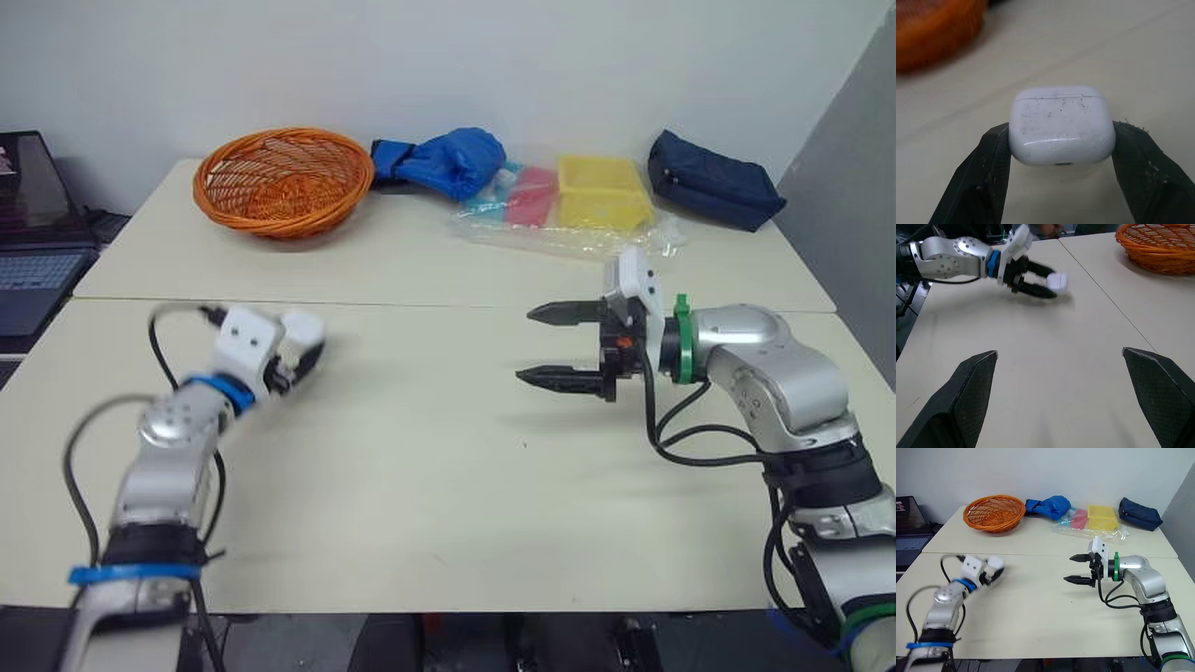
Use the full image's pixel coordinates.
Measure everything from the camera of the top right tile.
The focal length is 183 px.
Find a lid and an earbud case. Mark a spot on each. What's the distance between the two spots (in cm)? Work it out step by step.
Lid: at (1060, 92), depth ~ 9.7 cm
Earbud case: at (1062, 122), depth ~ 8.5 cm
Gap in the image plane ~ 1.5 cm
Depth gap = 9.7 - 8.5 = 1.2 cm
Distance = sqrt(gap in the image plane**2 + depth gap**2) = sqrt(1.5**2 + 1.2**2) = 1.9 cm
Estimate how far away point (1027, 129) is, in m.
0.084
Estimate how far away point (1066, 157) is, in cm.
8.0
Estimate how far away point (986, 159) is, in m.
0.065
